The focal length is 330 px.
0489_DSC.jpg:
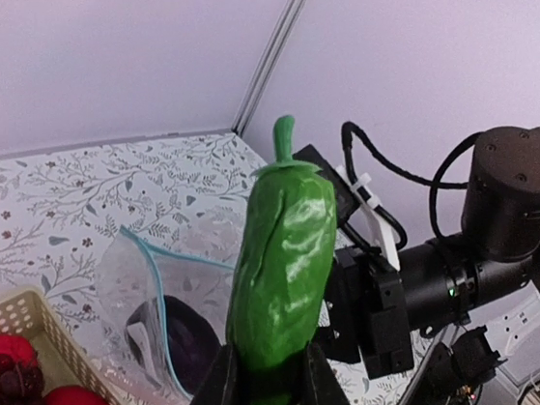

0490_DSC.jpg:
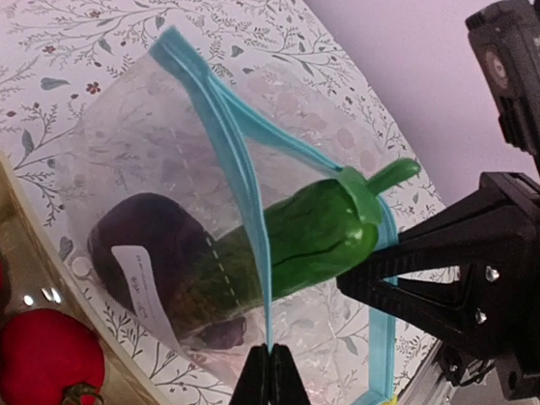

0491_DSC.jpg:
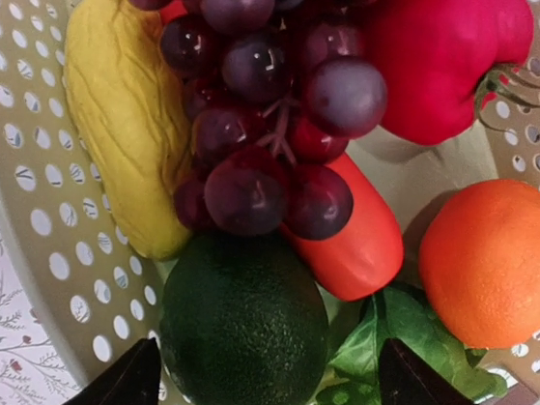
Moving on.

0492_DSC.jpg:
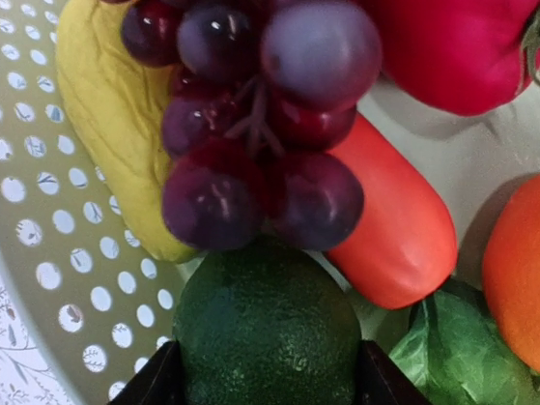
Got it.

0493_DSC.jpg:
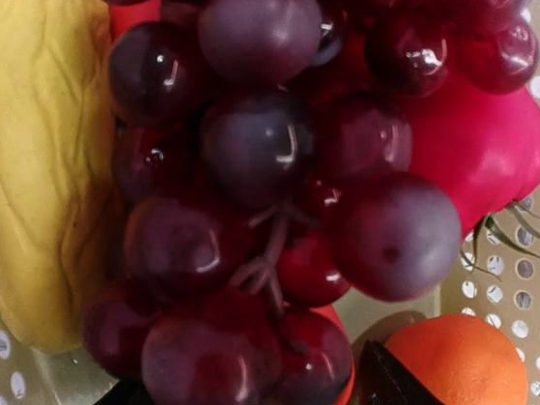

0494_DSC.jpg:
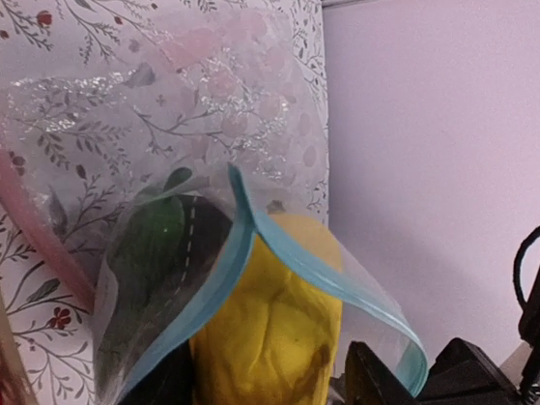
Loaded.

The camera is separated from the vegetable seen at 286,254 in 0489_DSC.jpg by 8.4 cm.
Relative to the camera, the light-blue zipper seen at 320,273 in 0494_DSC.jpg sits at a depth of 8.5 cm.
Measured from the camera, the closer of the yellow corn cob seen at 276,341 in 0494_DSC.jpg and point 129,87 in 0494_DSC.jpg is the yellow corn cob seen at 276,341 in 0494_DSC.jpg.
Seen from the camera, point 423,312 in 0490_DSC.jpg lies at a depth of 12.5 cm.
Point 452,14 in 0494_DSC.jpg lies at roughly 54.9 cm from the camera.
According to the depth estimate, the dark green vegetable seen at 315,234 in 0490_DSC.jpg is 10.4 cm from the camera.
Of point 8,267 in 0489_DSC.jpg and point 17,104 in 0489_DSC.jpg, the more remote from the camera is point 17,104 in 0489_DSC.jpg.
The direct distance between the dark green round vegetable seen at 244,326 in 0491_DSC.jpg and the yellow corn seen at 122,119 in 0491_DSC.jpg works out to 8.1 cm.
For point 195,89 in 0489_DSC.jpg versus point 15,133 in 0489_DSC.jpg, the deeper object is point 195,89 in 0489_DSC.jpg.
